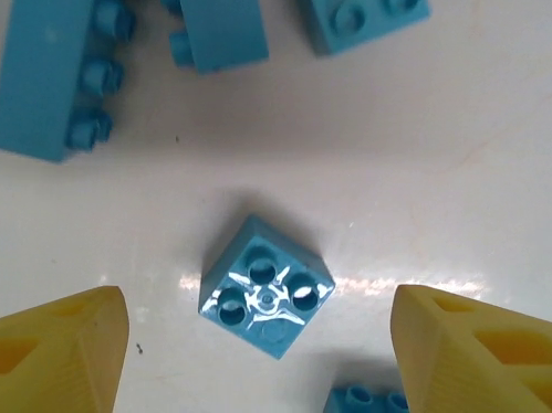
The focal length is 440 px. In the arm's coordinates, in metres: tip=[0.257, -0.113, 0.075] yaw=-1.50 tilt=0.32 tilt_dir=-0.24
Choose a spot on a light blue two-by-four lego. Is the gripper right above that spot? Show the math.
Light blue two-by-four lego: pixel (341, 396)
Spot straight below the gripper: (245, 245)
Offset right in the picture ≈ 0.034 m
Offset up in the picture ≈ -0.067 m
Picture right, in the arm's axes = (cos(yaw), sin(yaw)) = (cos(-1.50), sin(-1.50)) = (0.071, -0.997)
Picture up, in the arm's axes = (-sin(yaw), cos(yaw)) = (0.997, 0.071)
Move = offset right × picture right + offset up × picture up = 0.034 × (0.071, -0.997) + (-0.067) × (0.997, 0.071) = (-0.064, -0.039) m
New position = tip + move = (0.257, -0.113) + (-0.064, -0.039) = (0.193, -0.152) m
Distance to move = √((-0.064)² + (-0.039)²) = 0.075 m
Lined up (within 0.02 m)? 0.075 ≥ 0.02, so no
